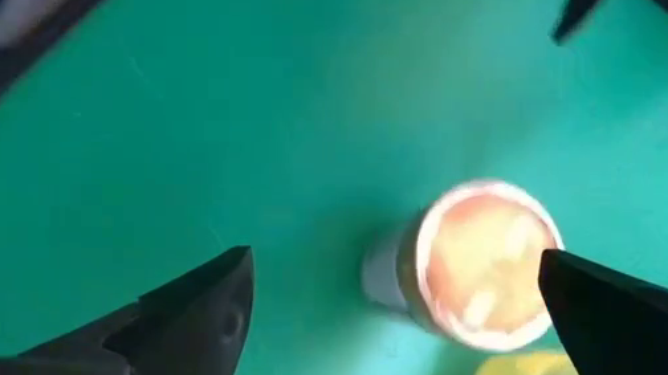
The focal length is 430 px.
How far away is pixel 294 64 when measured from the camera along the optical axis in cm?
27.6

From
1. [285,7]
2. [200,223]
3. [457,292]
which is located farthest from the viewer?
[285,7]

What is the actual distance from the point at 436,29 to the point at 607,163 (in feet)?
0.507

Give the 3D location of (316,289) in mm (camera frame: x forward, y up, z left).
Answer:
(247, -59, 10)

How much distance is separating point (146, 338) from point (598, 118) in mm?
330

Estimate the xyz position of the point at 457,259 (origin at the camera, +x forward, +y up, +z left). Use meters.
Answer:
(0.146, -0.025, -0.043)

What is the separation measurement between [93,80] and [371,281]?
0.647 ft

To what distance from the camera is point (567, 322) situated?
0.297 ft

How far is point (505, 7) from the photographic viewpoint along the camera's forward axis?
0.309m

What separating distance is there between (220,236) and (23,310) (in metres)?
0.102

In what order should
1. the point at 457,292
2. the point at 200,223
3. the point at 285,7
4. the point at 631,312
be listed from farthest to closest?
the point at 285,7, the point at 200,223, the point at 457,292, the point at 631,312

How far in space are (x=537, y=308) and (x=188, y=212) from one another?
0.610 ft

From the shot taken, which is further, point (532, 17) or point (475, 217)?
point (532, 17)

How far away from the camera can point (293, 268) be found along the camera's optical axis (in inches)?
9.75

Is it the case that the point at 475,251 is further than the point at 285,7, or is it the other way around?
the point at 285,7

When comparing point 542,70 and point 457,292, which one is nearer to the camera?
point 457,292

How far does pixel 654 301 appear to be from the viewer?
7.0 cm

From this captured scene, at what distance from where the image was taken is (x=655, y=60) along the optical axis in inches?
12.55

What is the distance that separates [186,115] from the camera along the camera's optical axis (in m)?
0.259

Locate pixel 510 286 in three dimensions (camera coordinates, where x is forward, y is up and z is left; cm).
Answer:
(14.5, -3.5, -6.2)

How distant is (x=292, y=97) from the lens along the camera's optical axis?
27.1 centimetres

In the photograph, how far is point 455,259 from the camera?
146 mm

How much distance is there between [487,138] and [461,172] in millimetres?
32
